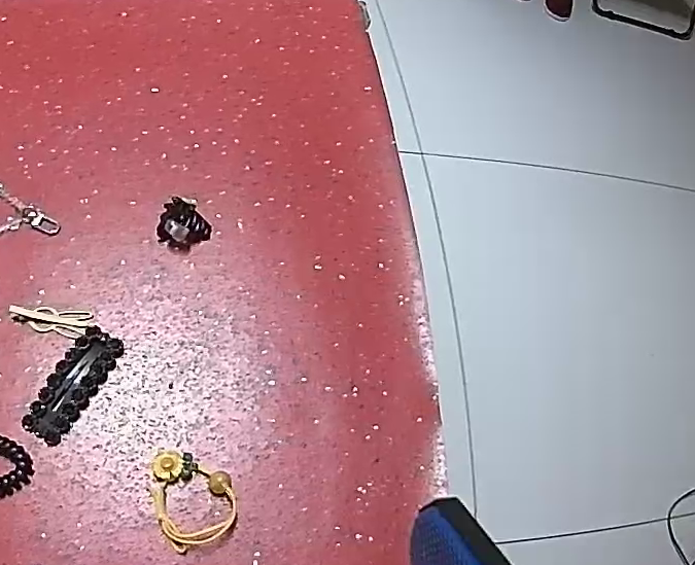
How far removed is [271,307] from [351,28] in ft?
1.00

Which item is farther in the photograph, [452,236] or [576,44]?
[576,44]

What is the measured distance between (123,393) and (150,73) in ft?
0.92

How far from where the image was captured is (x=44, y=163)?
43.2cm

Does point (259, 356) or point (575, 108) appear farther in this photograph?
point (575, 108)

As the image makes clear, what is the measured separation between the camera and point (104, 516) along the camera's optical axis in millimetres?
330

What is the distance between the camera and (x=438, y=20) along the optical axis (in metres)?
1.50

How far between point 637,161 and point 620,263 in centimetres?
33.8

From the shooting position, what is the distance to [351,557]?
13.98 inches

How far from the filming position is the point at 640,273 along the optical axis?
1.27m

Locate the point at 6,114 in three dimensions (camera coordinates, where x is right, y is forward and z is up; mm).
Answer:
(-266, 446, 142)

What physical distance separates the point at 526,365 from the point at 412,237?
709 mm

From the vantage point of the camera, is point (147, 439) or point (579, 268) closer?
point (147, 439)

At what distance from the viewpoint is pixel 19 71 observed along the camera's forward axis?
1.548 ft

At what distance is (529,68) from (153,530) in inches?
57.79

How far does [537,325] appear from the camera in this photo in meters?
1.15

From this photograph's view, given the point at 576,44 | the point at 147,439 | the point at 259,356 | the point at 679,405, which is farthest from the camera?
the point at 576,44

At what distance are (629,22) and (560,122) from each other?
0.70m

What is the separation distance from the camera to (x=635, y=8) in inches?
71.19

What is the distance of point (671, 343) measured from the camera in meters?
1.21

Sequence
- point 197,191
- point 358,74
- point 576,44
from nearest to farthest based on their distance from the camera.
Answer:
point 197,191 → point 358,74 → point 576,44

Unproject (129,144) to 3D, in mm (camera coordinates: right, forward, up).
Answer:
(-162, 455, 108)

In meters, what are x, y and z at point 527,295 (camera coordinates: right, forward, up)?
(0.346, 1.170, -0.020)
